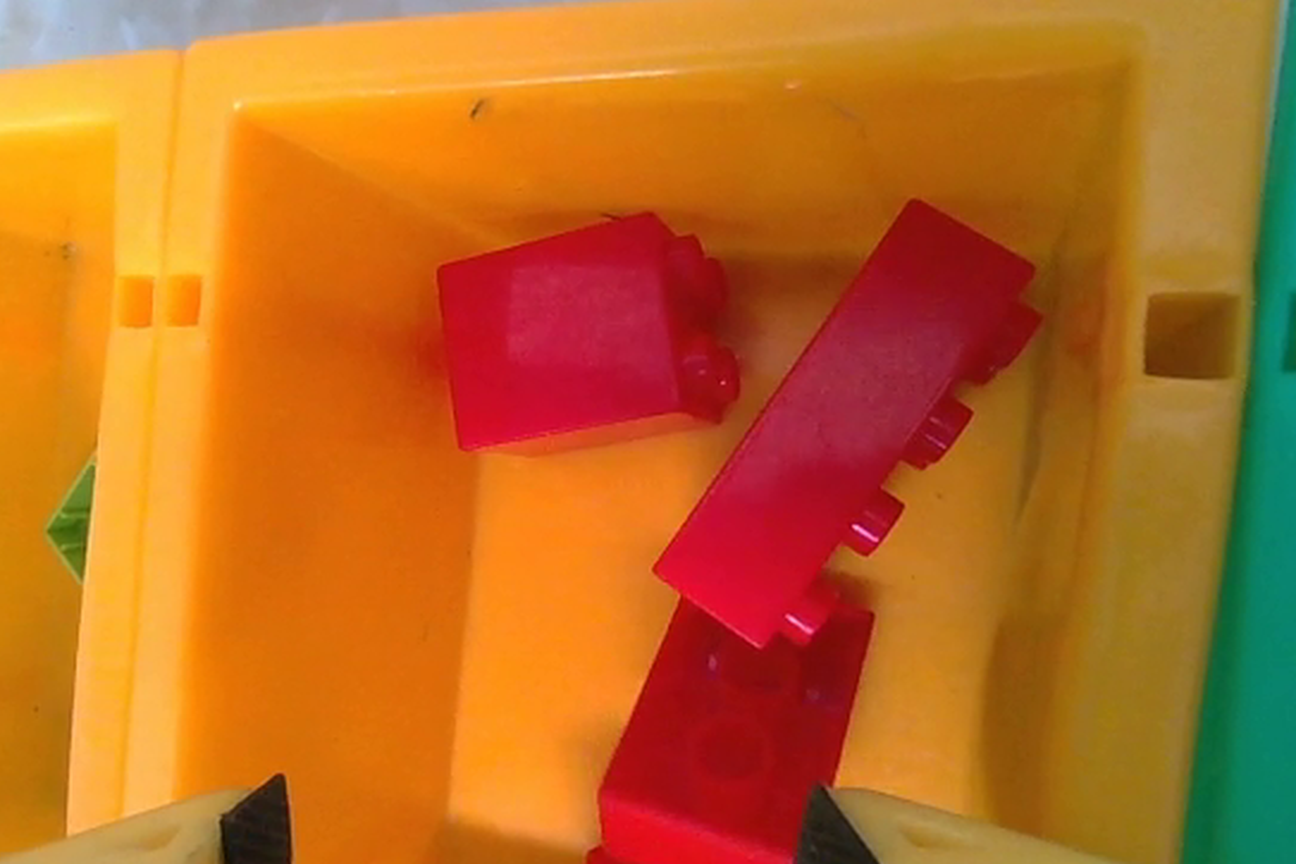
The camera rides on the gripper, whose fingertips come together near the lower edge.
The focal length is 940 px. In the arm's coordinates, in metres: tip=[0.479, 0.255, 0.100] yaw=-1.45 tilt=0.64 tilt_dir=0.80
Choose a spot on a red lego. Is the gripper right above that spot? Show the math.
Red lego: at (929, 316)
Spot straight below the gripper: (704, 713)
Gap right in the image ~ 0.035 m
Gap up in the image ~ 0.058 m
Image right, in the arm's axes = (cos(yaw), sin(yaw)) = (cos(-1.45), sin(-1.45)) = (0.121, -0.993)
Image up, in the arm's axes = (-sin(yaw), cos(yaw)) = (0.993, 0.121)
Move = gap right * image right + gap up * image up = 0.035 * (0.121, -0.993) + 0.058 * (0.993, 0.121) = (0.062, -0.028) m
Target = tip + move = (0.479, 0.255) + (0.062, -0.028) = (0.541, 0.227) m
Distance to move = sqrt(0.062**2 + (-0.028)**2) = 0.068 m
Lined up (within 0.02 m)? 0.068 >= 0.02, so no
